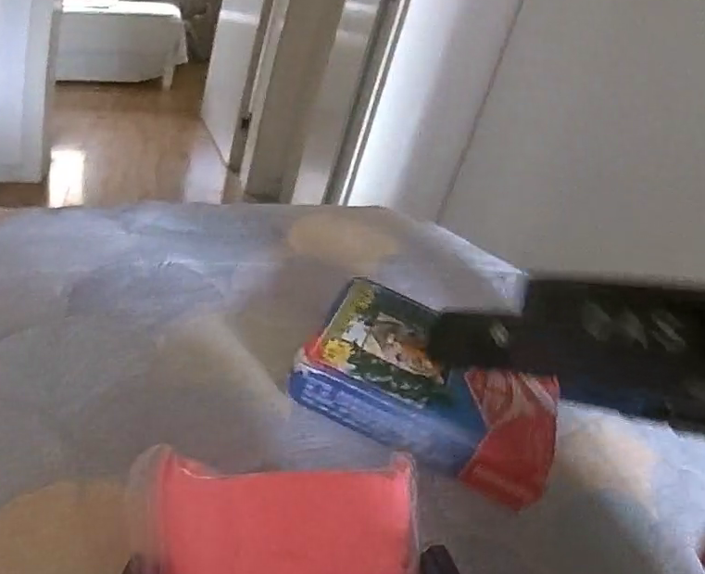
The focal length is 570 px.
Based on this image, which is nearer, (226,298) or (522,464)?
(522,464)

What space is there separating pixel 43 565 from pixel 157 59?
3628mm

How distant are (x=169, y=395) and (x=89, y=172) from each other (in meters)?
2.28

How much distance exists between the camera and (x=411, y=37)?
2.798 ft

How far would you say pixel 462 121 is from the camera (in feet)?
3.17

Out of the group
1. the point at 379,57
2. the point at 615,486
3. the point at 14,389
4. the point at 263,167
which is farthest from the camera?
the point at 263,167

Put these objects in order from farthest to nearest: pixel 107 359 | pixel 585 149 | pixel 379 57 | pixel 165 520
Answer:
pixel 379 57
pixel 585 149
pixel 107 359
pixel 165 520

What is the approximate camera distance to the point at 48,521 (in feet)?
0.41

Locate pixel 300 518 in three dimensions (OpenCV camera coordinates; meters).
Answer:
(-0.010, 0.046, 0.108)

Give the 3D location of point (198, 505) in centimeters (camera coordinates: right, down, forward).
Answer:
(-3.1, 4.4, 10.7)

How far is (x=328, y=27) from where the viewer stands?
1.83 m

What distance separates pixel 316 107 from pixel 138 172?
1.40 metres

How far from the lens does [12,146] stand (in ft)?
6.04

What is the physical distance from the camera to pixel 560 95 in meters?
0.77

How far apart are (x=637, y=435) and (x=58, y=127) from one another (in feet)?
9.49

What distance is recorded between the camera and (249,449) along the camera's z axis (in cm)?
16.8

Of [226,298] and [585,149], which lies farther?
[585,149]

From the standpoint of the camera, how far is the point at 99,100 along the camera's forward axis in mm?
2969

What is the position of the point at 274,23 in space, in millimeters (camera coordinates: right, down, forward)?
(-264, -1023, 2012)

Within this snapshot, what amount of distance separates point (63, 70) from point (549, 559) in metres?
3.63

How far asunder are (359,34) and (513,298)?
78.0cm

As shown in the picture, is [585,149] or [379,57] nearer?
[585,149]

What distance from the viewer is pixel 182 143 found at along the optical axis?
2.63 m
